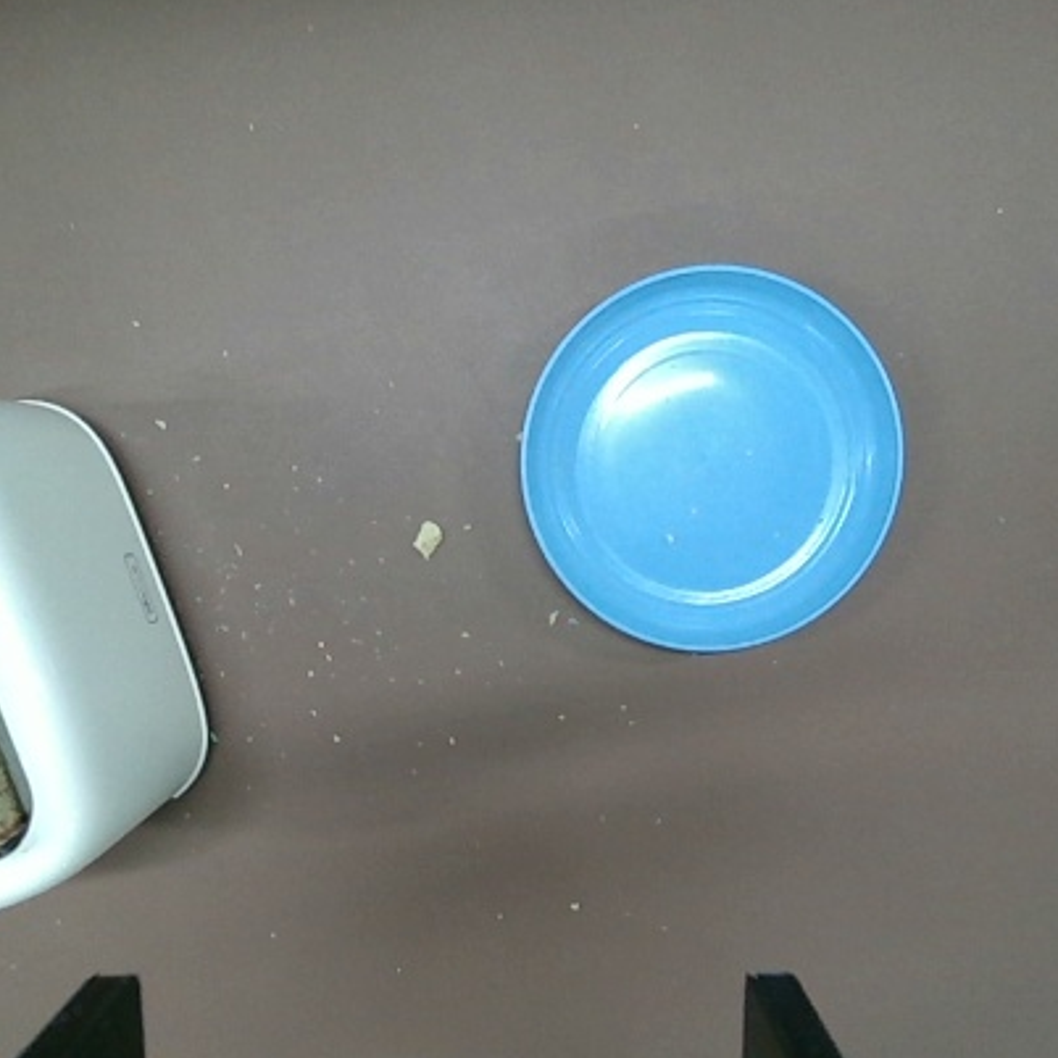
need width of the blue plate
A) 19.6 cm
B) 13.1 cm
A
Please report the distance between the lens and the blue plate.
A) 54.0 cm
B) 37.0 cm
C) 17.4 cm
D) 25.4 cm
A
